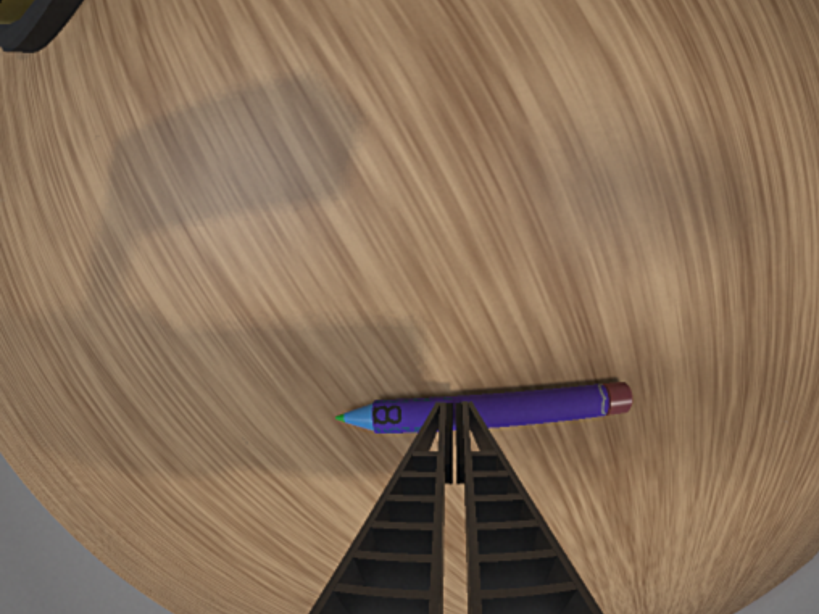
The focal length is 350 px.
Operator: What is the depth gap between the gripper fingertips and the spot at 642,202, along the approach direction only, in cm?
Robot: That'd be 1.1 cm.
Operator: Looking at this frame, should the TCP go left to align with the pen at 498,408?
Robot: No.
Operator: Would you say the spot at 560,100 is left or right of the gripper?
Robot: It's right for the spot at 560,100.
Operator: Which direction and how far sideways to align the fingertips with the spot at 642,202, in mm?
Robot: I'd say 54 mm to the right.
